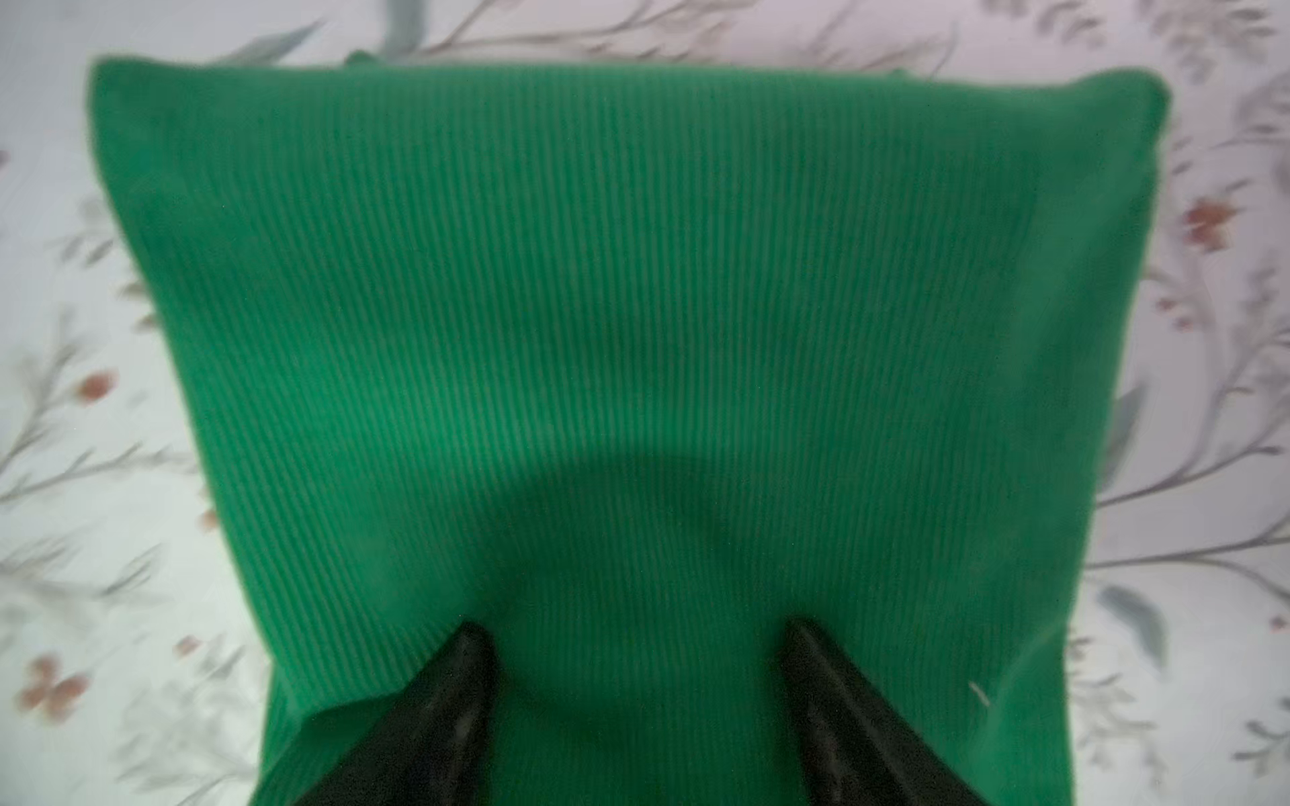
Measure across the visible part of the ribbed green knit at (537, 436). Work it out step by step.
True size: about 19.2 cm
Endpoints: (197, 433), (1100, 443)
Size in the image = sqrt((1100 - 197)^2 + (443 - 433)^2) = 903 px
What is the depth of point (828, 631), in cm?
9.2
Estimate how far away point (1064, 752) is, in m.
0.111
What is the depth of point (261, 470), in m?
0.078
